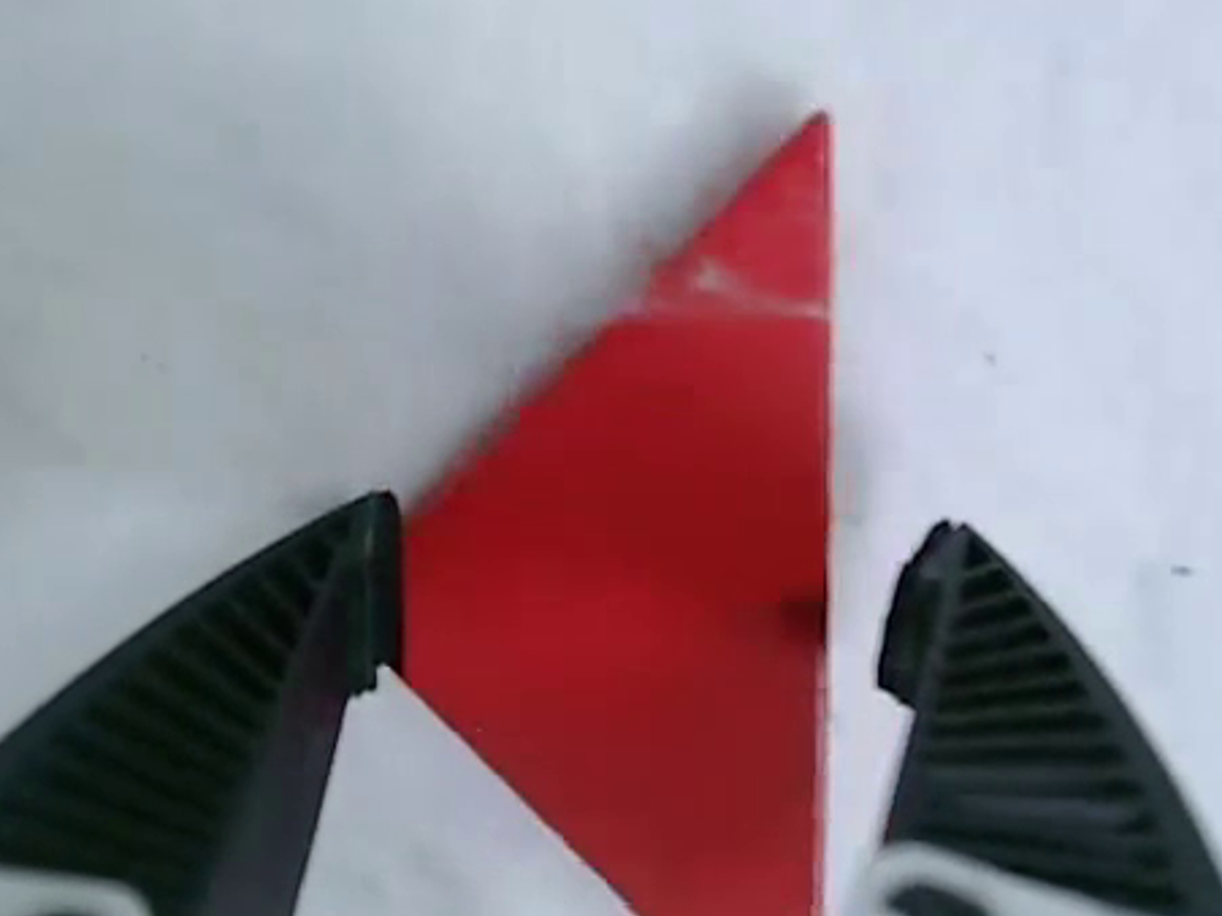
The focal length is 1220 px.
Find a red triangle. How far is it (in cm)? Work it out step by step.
Location: (616, 570)
Edges: (411, 545), (826, 555)
Span in the image = sqrt((826 - 411)**2 + (555 - 545)**2) = 415 px
Real span ~ 4.1 cm
Distance from the camera = focal length * real span / span in the image = 1220 * 4.1 / 415 = 12.1 cm
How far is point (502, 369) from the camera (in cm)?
11.7
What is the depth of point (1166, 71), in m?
0.107
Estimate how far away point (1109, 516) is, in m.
0.122
